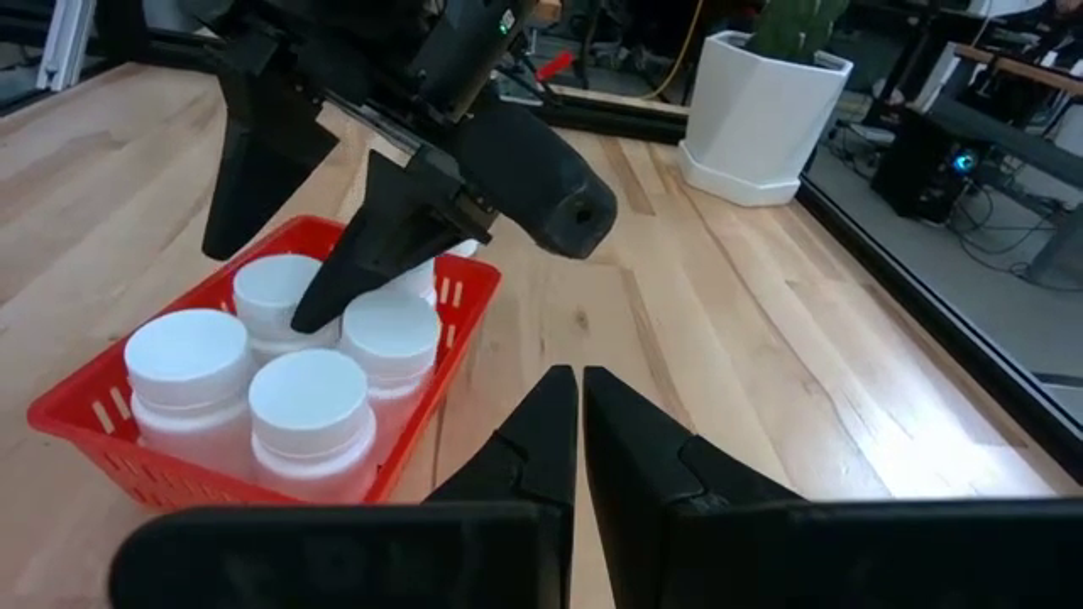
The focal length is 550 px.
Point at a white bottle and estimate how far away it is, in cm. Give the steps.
Pixel: (313, 422)
Opposite edges: (252, 425), (376, 425)
Size in the image = 376 − 252 = 124 px
True size ≈ 3.7 cm
Distance from the camera = focal length × true size ÷ size in the image = 550 × 3.7 ÷ 124 = 16.4 cm
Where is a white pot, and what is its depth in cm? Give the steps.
Pixel: (765, 100)
Opposite edges: (738, 203), (776, 62)
Size in the image = √((776 − 738)² + (203 − 62)²) = 146 px
True size ≈ 13.5 cm
Distance from the camera = focal length × true size ÷ size in the image = 550 × 13.5 ÷ 146 = 50.9 cm
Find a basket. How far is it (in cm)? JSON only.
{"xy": [80, 413], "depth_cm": 17.8}
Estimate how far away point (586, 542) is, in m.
0.23
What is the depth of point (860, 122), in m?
3.74
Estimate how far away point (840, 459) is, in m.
0.29
